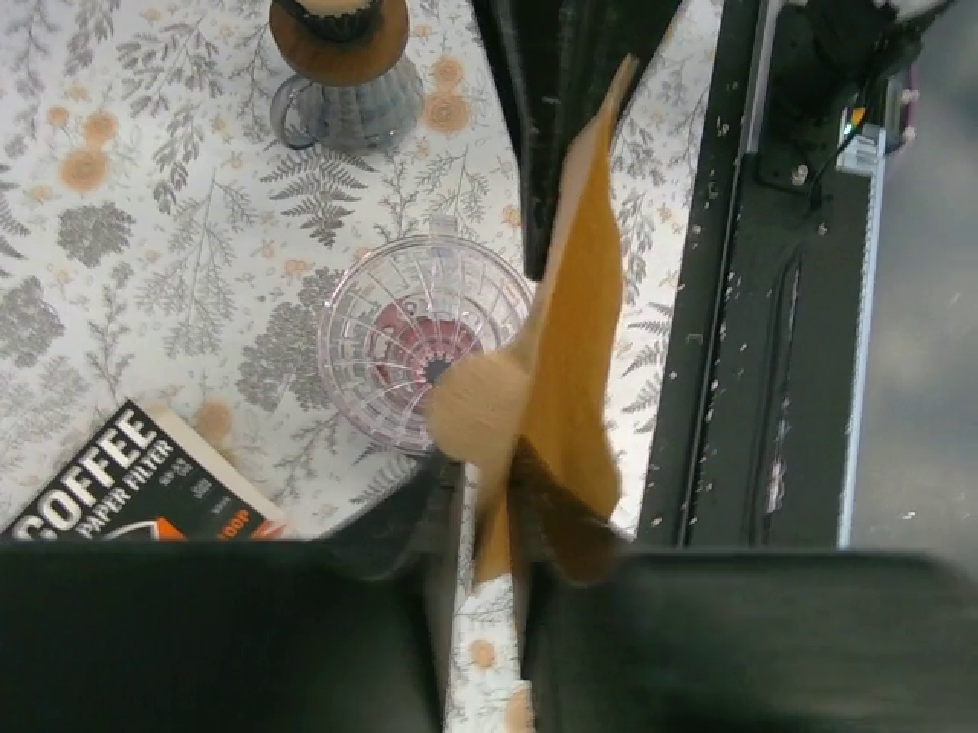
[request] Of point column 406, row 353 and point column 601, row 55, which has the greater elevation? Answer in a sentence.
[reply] Point column 601, row 55 is higher.
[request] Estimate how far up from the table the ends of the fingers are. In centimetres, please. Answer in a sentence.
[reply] I'd estimate 33.0 cm.
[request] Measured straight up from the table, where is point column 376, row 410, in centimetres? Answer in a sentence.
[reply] Its height is 19.1 cm.
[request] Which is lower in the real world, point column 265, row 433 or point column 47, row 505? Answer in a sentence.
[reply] It's point column 265, row 433.
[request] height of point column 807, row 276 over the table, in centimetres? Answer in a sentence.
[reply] It's 0.0 cm up.
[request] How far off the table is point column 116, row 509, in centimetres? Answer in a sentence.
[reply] Its height is 6.1 cm.
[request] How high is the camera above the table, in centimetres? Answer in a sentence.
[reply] The camera is at 48.0 cm.
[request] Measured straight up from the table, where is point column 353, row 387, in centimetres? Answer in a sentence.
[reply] It's 19.6 cm up.
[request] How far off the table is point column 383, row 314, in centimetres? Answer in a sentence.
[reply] Its height is 18.2 cm.
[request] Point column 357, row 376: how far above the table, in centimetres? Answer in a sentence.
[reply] Its height is 19.2 cm.
